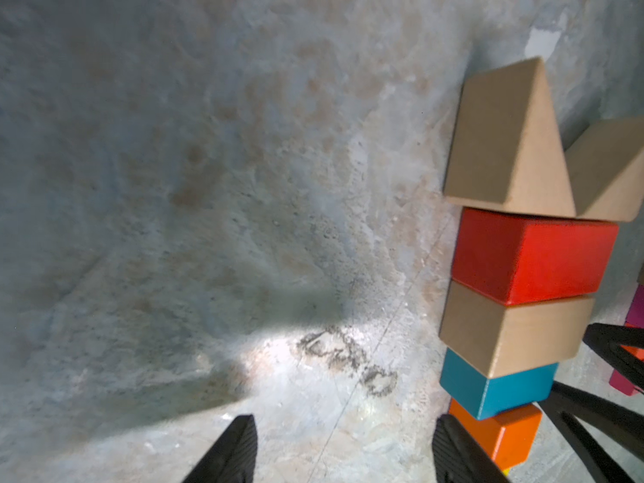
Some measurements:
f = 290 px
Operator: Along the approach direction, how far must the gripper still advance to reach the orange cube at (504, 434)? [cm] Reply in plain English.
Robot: 2.1 cm ahead.
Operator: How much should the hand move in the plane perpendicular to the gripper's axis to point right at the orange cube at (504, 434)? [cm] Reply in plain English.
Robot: Jog 7.3 cm right and 3.4 cm down.
